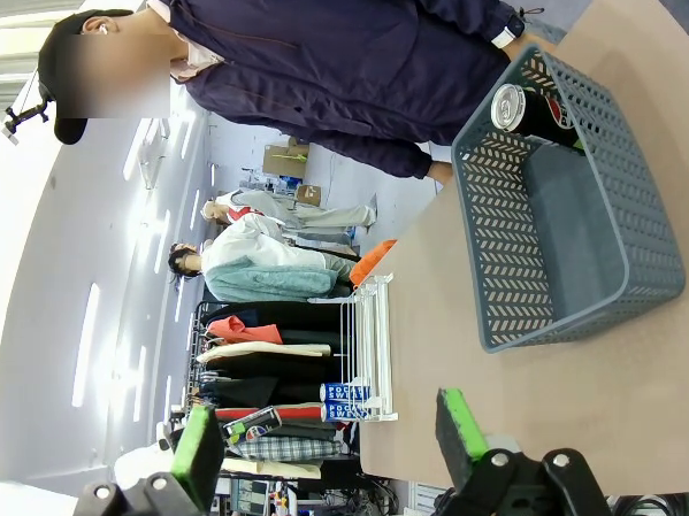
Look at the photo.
Input: Find the distance between point x=398, y=67 and the camera.
A. 257.2 centimeters
B. 157.3 centimeters
C. 96.2 centimeters
D. 58.9 centimeters
Output: D
Input: Work out how far point x=420, y=92 is from the camera's viewpoint.
A. 101.0 centimeters
B. 62.4 centimeters
Output: B
Input: depth of point x=535, y=216
A. 34.9 centimeters
B. 14.5 centimeters
C. 22.5 centimeters
D. 54.2 centimeters
Output: D
Input: Answer this for the image: point x=668, y=441 closer to the camera than point x=315, y=274?
A. No
B. Yes
Output: B
Input: Find the distance between point x=304, y=49 and the camera.
A. 57.2 centimeters
B. 128.3 centimeters
C. 85.7 centimeters
Output: A
Input: what depth is point x=648, y=464 at
A. 31.1 centimeters
B. 21.1 centimeters
Output: A
